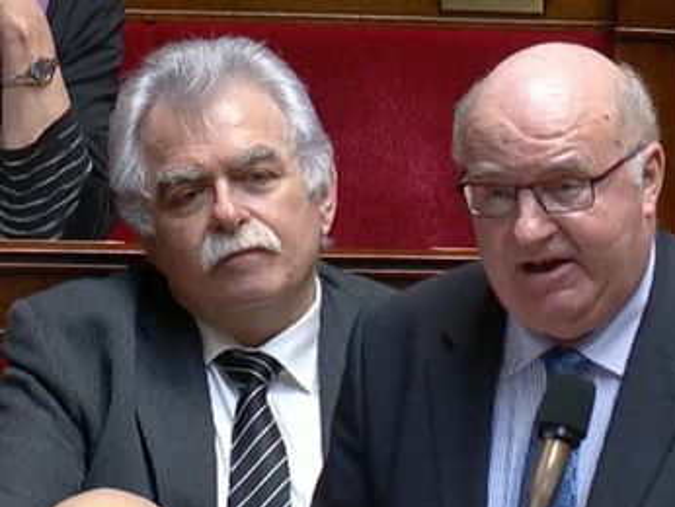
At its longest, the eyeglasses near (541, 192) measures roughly 0.15 metres.
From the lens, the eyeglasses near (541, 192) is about 3.71 metres away.
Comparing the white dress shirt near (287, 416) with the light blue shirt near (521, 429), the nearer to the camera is the light blue shirt.
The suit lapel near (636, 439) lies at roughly 3.75 metres from the camera.
